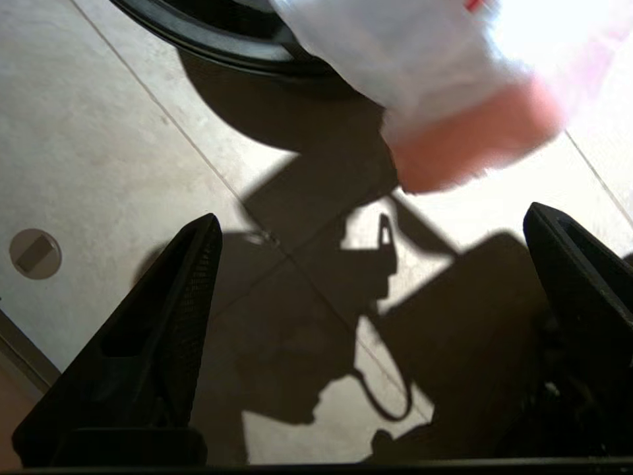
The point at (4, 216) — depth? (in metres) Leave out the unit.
0.485
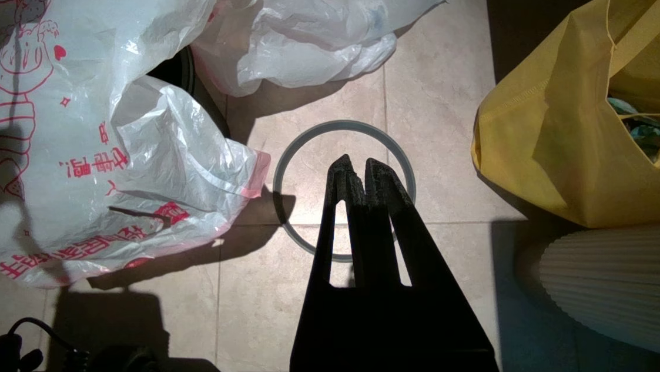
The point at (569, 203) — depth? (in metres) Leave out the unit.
0.512
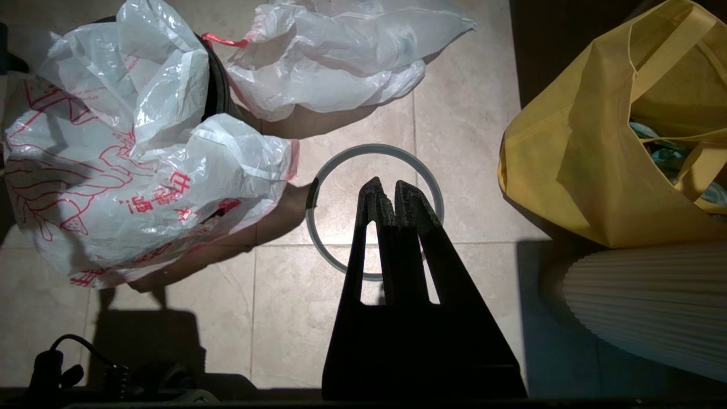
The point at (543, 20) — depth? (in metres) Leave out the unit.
0.704
